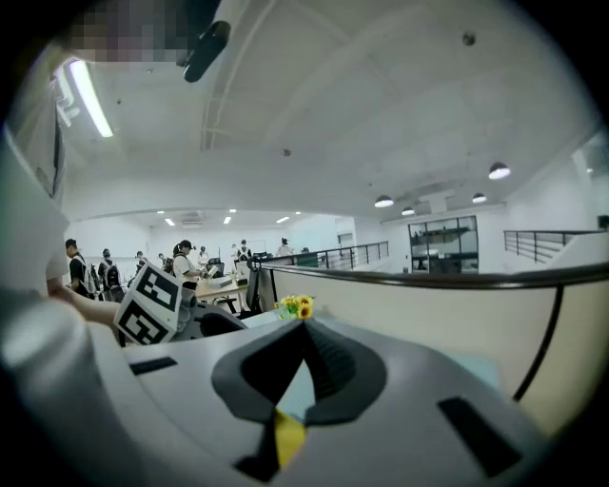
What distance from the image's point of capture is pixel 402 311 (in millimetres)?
515

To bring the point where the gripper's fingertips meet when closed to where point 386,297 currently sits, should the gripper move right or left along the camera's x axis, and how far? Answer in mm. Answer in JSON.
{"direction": "right", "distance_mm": 375}

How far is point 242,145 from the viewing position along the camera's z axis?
2.686 metres

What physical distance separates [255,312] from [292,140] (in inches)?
131.88

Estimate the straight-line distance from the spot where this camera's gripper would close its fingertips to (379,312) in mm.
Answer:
668

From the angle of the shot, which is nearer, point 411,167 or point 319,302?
point 319,302

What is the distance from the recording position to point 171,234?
4957 mm

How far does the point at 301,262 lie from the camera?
3861 millimetres

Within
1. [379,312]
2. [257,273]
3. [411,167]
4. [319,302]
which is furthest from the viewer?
[411,167]

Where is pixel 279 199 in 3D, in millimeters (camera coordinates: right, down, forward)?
(-621, -1104, 3356)

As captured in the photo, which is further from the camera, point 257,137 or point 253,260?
point 257,137

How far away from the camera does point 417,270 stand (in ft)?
18.910

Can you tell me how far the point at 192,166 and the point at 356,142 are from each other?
3676mm

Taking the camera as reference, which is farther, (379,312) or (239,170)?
(239,170)

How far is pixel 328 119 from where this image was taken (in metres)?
2.270

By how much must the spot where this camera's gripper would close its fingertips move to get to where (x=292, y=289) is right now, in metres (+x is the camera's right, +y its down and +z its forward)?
(-0.097, 0.324, 1.070)

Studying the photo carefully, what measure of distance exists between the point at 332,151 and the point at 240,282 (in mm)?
3554

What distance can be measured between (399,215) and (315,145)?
16.768 ft

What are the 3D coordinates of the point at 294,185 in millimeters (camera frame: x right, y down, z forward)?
(-271, -1546, 3541)

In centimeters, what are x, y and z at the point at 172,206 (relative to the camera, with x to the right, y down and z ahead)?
(-257.5, -74.2, 217.0)

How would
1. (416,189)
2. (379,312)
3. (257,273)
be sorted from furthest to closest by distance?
(416,189), (257,273), (379,312)

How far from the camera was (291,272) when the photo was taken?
3.861 ft

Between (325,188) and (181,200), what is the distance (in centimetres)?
363.6

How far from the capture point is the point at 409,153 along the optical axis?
309.2 centimetres

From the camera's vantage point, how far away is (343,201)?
4482mm

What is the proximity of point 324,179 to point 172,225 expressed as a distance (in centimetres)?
649.1

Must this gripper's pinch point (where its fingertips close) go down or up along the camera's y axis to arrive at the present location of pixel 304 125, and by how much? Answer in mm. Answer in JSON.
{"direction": "up", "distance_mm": 2453}
